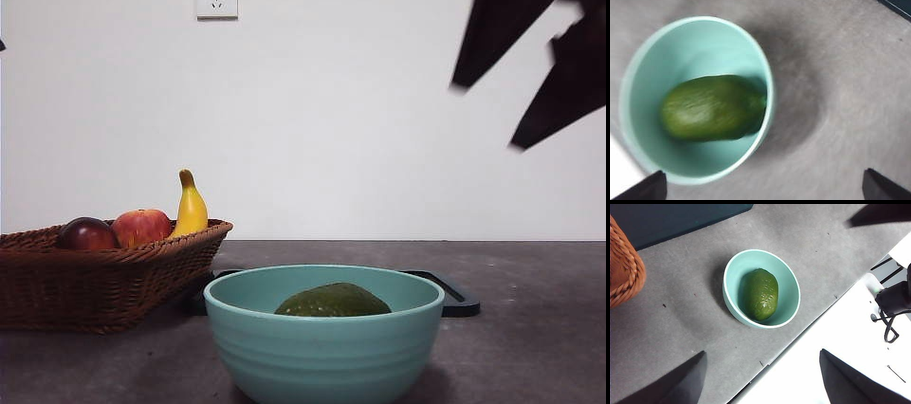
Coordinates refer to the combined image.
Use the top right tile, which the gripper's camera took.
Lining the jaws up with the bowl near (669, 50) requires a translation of 3.0 inches to the left and 0.5 inches up.
